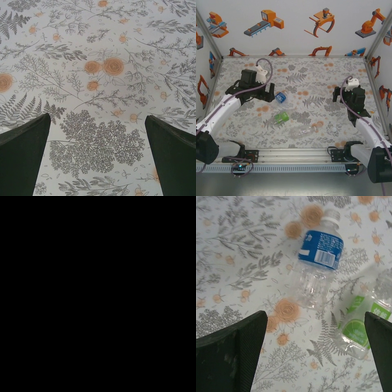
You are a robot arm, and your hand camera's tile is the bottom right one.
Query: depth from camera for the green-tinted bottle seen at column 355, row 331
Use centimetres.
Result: Depth: 25.8 cm.
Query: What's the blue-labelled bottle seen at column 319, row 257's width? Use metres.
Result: I'd estimate 0.063 m.
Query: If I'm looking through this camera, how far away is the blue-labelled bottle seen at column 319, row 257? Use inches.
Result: The camera is 9.1 in from the blue-labelled bottle seen at column 319, row 257.
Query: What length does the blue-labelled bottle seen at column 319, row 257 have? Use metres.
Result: around 0.183 m
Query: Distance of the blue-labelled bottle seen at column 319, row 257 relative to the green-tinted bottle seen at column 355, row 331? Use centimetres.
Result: About 13.1 cm apart.
